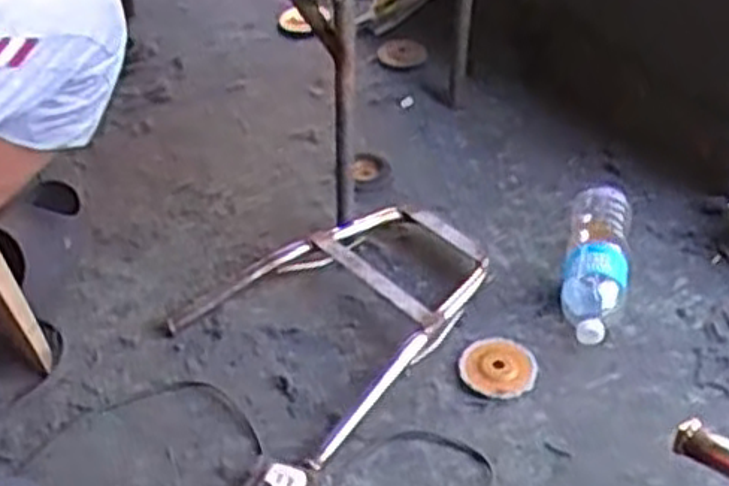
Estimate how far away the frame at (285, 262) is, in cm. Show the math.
Endpoints: (164, 325), (487, 259)
Real size ≈ 43.4 cm
Size in the image = √((487 − 164)² + (325 − 259)²) = 330 px
Focal length ≈ 950 px
Depth = focal length × real size / size in the image = 950 × 43.4 / 330 = 124.9 cm
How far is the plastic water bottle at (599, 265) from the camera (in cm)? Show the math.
Endpoints: (596, 186), (593, 345)
Real size ≈ 20.9 cm
Size in the image = √((596 − 593)² + (345 − 186)²) = 159 px
Depth = focal length × real size / size in the image = 950 × 20.9 / 159 = 124.9 cm
